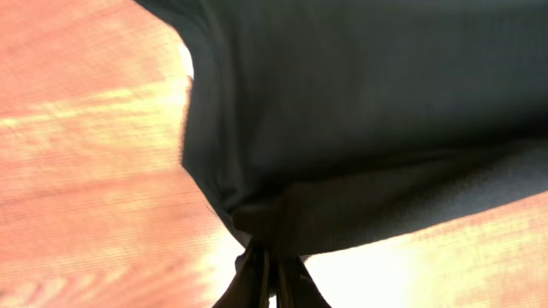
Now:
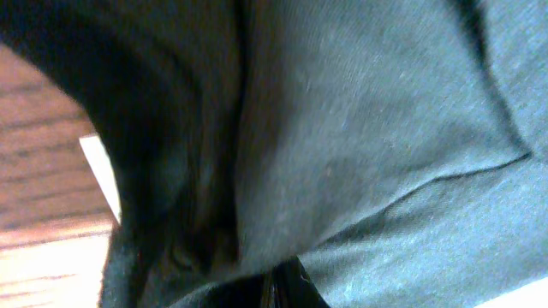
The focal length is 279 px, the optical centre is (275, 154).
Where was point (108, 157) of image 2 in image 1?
[191, 55]
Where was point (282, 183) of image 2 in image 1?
[245, 61]
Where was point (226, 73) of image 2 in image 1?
[222, 25]
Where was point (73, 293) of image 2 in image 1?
[179, 115]
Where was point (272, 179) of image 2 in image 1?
[241, 59]
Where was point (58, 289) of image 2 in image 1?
[175, 112]
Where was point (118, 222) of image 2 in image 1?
[193, 81]
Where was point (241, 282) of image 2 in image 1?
on the gripper
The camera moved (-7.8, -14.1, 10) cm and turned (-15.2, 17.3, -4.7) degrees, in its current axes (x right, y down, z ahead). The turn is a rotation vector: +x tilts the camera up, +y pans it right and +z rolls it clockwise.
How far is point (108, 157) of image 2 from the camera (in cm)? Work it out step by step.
In image 1: (191, 55)
Lens distortion: small
Corrected for the turn = (191, 55) rotated by (15.2, -17.3, 4.7) degrees = (77, -81)
Parallax in y = -81 - 157 = -238 px
Pixels from centre = -81 - 154 = -235 px
Depth = (focal length * move down - pixels from centre * move ahead) / parallax = (279 * (-14.1) - (-235) * 10) / (-238) = (-3933.9 - (-2350)) / (-238) = -1583.9 / (-238) = 6.7 cm
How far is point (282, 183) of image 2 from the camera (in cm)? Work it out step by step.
In image 1: (245, 61)
Lens distortion: small
Corrected for the turn = (245, 61) rotated by (15.2, -17.3, 4.7) degrees = (155, -52)
Parallax in y = -52 - 183 = -235 px
Pixels from centre = -52 - 154 = -206 px
Depth = (focal length * move down - pixels from centre * move ahead) / parallax = (279 * (-14.1) - (-206) * 10) / (-235) = (-3933.9 - (-2060)) / (-235) = -1873.9 / (-235) = 8.0 cm
